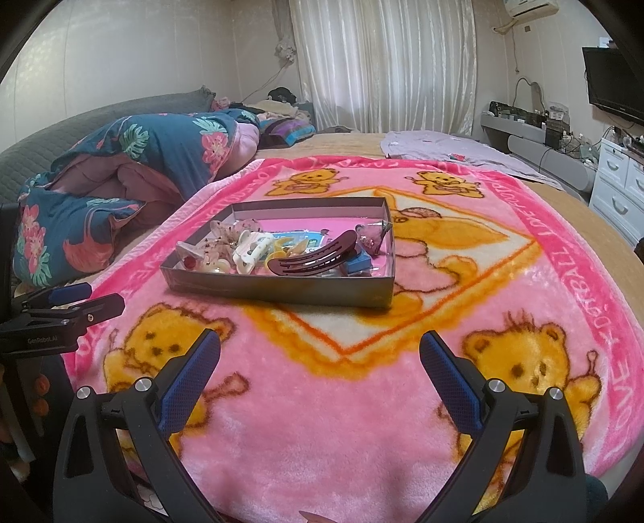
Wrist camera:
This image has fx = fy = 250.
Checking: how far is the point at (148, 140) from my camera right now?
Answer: 0.454m.
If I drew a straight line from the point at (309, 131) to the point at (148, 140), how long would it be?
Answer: That's roughly 1.279m.
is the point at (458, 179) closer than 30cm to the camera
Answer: no
